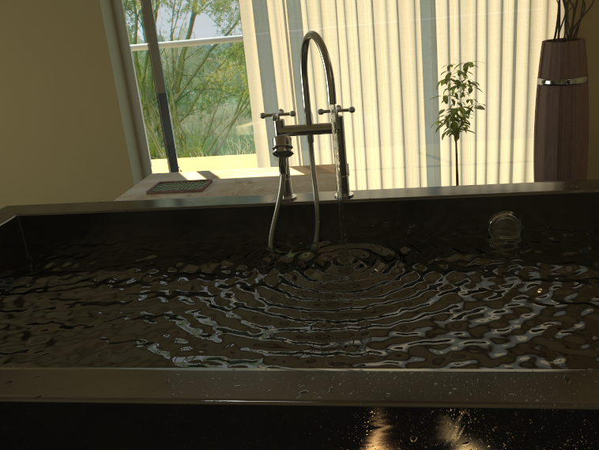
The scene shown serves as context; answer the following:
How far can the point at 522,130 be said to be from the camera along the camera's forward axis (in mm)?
3908

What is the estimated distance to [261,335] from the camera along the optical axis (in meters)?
1.47

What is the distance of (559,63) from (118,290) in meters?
2.22

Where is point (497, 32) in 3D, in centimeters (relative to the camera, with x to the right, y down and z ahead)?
(106, -103, 377)

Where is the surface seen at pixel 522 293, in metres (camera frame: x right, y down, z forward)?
(0.49, 0.15, 1.54)

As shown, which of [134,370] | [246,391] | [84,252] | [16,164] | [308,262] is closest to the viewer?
[246,391]

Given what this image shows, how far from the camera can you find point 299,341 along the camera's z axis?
144cm

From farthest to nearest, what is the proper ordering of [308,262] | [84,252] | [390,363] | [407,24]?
1. [407,24]
2. [84,252]
3. [308,262]
4. [390,363]

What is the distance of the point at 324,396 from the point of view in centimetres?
102

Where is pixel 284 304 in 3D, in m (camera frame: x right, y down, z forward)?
(-0.03, 0.18, 1.61)

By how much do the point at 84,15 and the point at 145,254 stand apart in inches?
105

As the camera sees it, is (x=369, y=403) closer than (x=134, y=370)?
Yes

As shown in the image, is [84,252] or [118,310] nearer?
[118,310]

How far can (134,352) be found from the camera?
146cm

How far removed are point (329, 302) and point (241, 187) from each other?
1971 millimetres

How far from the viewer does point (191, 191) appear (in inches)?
137

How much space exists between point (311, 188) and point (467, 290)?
1825 mm

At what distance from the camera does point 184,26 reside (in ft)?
14.0

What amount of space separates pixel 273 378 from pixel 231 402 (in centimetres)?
8

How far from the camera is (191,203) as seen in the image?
2.05m

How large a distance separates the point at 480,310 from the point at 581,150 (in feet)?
6.49

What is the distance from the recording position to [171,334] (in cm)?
152
